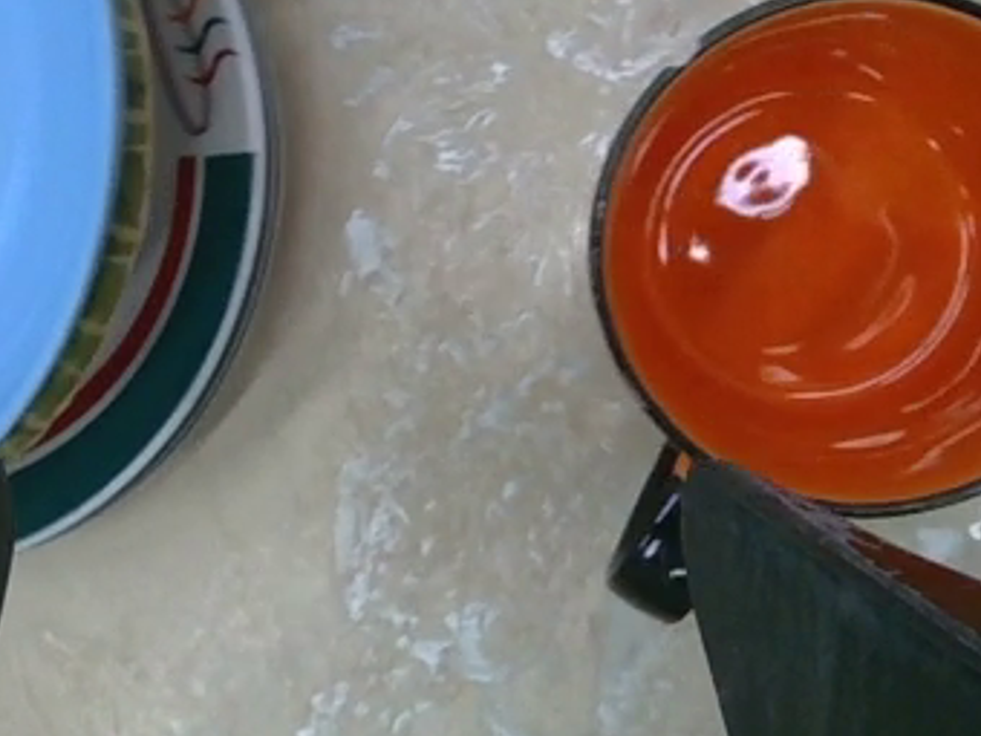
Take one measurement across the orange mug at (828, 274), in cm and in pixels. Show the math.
True size ~ 8.6 cm
Opposite edges: (724, 23), (925, 506)
Size in pixels = sqrt((925 - 724)**2 + (506 - 23)**2) = 523 px
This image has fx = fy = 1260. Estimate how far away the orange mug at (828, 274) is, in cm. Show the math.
Depth = focal length * true size / size in pixels = 1260 * 8.6 / 523 = 20.7 cm
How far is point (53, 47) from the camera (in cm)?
25.1
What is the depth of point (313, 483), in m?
0.315
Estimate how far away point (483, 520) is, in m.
0.305
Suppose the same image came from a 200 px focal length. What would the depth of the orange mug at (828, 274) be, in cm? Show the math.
Depth = focal length * true size / size in pixels = 200 * 8.6 / 523 = 3.3 cm
